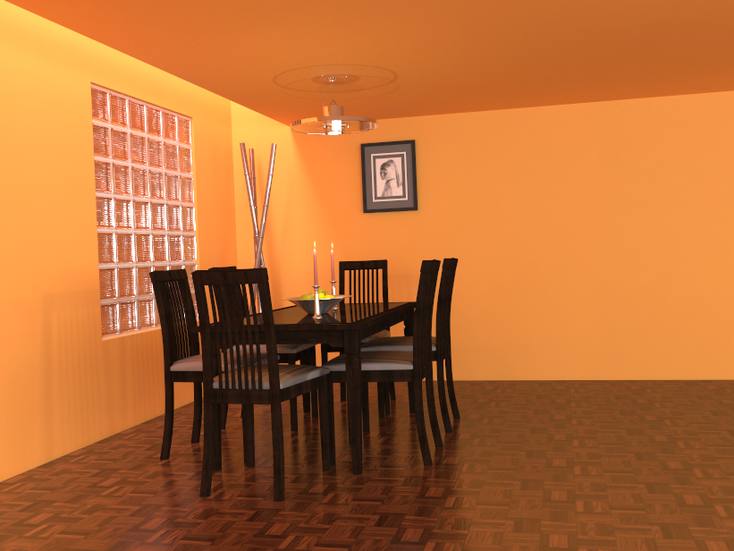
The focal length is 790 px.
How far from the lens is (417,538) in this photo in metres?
2.32

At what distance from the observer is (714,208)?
4.71 m

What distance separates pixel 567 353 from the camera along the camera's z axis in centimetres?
494

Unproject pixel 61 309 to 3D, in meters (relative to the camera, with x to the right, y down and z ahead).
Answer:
(-1.36, 0.15, 3.53)

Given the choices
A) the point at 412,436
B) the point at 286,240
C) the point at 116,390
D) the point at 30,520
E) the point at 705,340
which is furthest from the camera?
the point at 286,240

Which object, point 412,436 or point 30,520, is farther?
point 412,436

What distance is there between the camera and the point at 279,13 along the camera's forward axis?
9.38 feet

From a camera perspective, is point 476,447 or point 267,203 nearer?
point 476,447

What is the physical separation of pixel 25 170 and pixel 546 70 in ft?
8.11

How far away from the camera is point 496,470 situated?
2986 mm

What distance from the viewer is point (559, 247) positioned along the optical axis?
16.2 feet

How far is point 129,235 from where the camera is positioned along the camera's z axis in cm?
413

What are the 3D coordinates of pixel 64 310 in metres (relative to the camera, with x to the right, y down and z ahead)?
(-1.35, 0.16, 3.56)

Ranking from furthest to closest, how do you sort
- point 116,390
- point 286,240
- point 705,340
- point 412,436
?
point 286,240, point 705,340, point 116,390, point 412,436

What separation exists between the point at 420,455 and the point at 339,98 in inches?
84.0

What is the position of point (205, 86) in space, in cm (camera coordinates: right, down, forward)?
(-82, -95, 400)

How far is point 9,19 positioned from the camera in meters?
3.26

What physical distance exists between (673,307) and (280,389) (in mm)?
2949

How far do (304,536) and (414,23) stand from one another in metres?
1.91

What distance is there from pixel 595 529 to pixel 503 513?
11.6 inches

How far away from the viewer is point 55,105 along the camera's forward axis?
3538 mm

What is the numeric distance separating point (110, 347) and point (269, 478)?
52.0 inches

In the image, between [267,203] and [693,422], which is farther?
[267,203]
